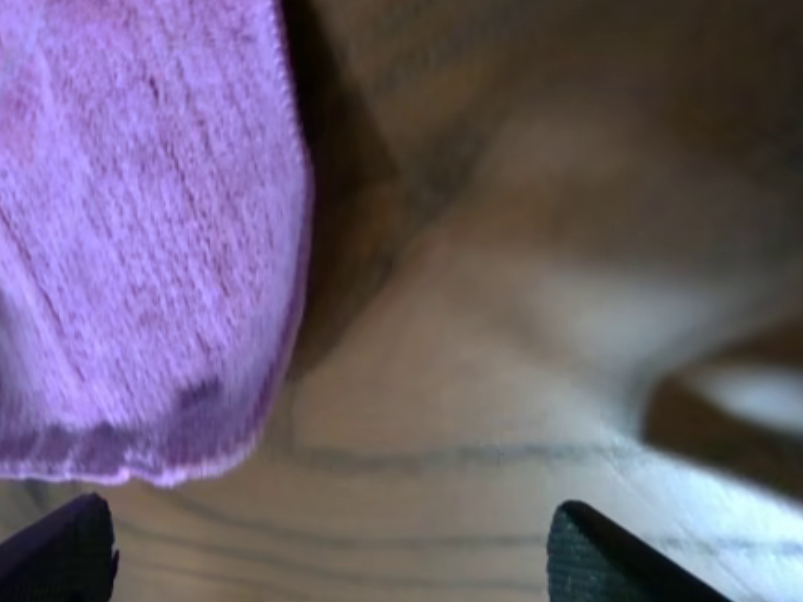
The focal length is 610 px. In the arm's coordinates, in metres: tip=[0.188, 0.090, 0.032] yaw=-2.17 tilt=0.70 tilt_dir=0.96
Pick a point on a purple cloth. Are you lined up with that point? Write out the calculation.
Purple cloth: pixel (82, 112)
Going straight down, the gripper lands at: (472, 418)
Error right in the image ≈ -0.136 m
Error up in the image ≈ 0.054 m
Image right, in the arm's axes = (cos(yaw), sin(yaw)) = (cos(-2.17), sin(-2.17)) = (-0.564, -0.826)
Image up, in the arm's axes = (-sin(yaw), cos(yaw)) = (0.826, -0.564)
Move = error right · image right + error up · image up = -0.136 · (-0.564, -0.826) + 0.054 · (0.826, -0.564) = (0.121, 0.082) m
Target = tip + move = (0.188, 0.090) + (0.121, 0.082) = (0.309, 0.172) m
Distance to move = √(0.121² + 0.082²) = 0.146 m
Lined up (within 0.02 m)? 0.146 ≥ 0.02, so no
